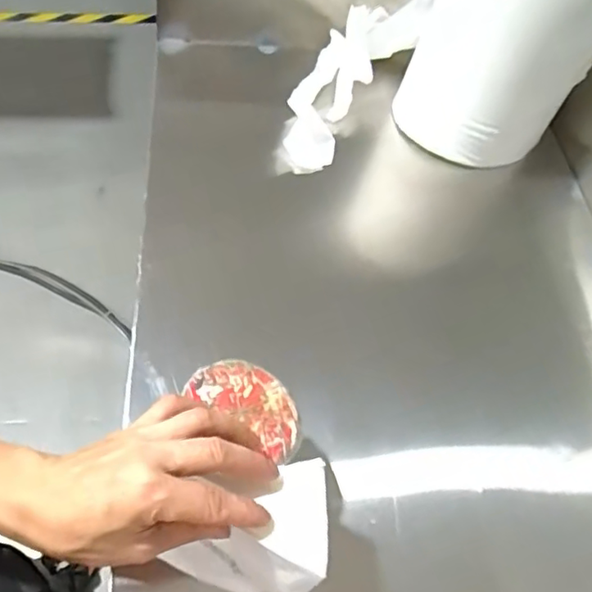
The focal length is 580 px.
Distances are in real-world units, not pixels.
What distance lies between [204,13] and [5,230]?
1.15 m

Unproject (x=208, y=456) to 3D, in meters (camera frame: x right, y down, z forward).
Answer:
(-0.051, 0.091, 0.329)

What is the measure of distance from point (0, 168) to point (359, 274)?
129.2 cm

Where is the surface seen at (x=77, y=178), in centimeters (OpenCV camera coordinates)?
(-67.5, -36.2, 168.4)

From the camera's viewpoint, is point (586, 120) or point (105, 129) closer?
point (586, 120)

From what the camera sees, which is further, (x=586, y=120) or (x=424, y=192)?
(x=424, y=192)

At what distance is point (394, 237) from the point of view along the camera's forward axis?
0.84 m

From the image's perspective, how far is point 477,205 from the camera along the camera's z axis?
80.7 cm

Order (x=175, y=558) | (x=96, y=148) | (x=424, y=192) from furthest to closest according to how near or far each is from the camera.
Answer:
(x=96, y=148), (x=424, y=192), (x=175, y=558)

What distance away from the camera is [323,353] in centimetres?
90.9

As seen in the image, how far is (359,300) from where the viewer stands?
88.6 cm

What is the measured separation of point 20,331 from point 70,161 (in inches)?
23.57

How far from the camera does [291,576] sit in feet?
1.22

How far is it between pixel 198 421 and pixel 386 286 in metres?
0.57

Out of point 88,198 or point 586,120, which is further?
point 88,198

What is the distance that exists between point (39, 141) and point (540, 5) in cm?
160.4

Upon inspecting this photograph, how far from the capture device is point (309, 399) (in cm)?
91.9

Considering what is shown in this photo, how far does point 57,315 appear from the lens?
148.4cm

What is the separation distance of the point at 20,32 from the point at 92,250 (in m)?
1.20

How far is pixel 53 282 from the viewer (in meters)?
1.53

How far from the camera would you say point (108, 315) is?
152.2 centimetres

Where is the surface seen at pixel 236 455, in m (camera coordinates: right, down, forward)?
(-0.036, 0.092, 0.338)

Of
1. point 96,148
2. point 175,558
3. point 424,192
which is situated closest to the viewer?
point 175,558
